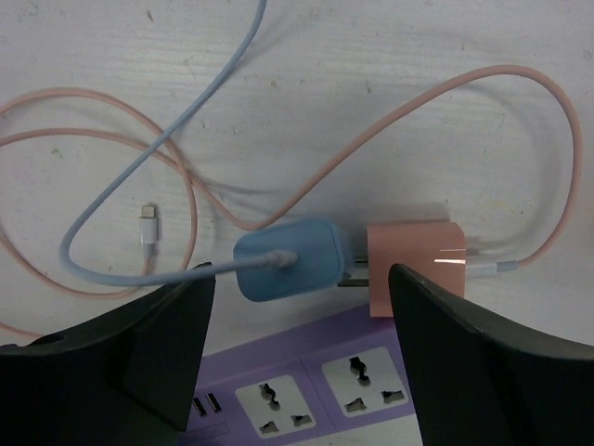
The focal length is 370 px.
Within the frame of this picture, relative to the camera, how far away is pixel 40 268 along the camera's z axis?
220mm

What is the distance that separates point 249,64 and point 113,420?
150mm

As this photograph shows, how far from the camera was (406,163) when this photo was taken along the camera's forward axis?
0.172 m

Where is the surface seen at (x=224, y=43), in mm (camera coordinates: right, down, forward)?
(-37, -86, 167)

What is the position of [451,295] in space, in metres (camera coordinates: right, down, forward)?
(0.043, 0.020, 0.106)

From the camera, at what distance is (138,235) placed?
0.204 metres

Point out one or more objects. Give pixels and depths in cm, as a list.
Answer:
- blue cube plug [288, 271]: 13.8 cm

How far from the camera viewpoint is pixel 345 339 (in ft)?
0.573

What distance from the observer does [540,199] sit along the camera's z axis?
0.555 feet

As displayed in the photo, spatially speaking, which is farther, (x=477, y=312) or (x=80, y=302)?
(x=80, y=302)

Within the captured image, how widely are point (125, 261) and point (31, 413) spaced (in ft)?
0.546

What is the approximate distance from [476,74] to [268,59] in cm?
9.2

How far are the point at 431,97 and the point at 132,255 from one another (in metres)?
0.178

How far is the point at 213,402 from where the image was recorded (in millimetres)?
193

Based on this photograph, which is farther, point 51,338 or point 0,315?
point 0,315

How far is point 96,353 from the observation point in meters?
0.067

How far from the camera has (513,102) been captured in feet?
0.520

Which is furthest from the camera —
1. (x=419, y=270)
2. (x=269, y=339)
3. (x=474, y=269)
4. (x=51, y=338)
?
(x=269, y=339)
